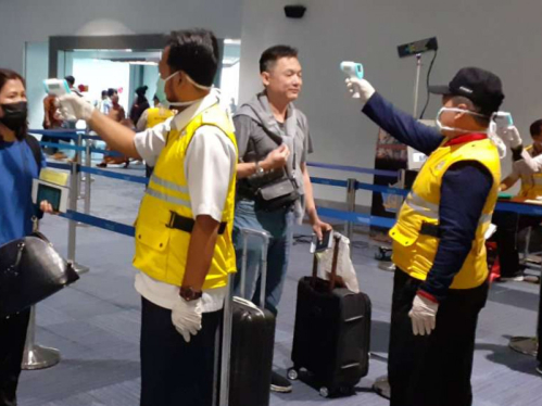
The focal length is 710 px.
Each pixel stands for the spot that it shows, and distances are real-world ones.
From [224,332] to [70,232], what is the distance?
3.87 m

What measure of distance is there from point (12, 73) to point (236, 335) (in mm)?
1390

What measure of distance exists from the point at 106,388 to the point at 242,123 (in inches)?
61.7

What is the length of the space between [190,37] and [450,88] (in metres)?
1.12

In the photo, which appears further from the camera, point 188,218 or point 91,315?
point 91,315

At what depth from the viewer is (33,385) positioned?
3.67 m

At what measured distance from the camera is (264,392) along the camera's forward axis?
299 centimetres

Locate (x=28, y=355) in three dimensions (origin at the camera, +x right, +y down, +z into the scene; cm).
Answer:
(-136, 86, 397)

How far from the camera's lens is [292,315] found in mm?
5268

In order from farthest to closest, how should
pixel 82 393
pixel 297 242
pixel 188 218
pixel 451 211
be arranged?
pixel 297 242 > pixel 82 393 > pixel 451 211 > pixel 188 218

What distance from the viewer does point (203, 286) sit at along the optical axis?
89.2 inches

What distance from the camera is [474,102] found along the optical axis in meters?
2.73

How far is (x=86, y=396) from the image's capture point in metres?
3.60

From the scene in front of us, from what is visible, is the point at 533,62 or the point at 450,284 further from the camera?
the point at 533,62

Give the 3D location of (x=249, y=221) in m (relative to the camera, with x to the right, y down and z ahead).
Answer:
(-0.11, 0.09, 3.50)

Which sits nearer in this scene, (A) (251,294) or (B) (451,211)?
(B) (451,211)

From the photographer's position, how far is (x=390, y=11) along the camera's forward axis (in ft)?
31.9

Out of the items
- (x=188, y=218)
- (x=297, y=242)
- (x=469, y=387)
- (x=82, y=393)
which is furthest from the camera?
(x=297, y=242)

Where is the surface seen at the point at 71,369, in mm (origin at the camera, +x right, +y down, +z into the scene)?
(-1116, 931, 3943)

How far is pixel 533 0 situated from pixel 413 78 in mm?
1729

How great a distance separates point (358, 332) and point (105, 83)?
54.6 ft

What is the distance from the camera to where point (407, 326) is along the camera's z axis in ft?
9.58

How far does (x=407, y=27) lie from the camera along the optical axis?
956 cm
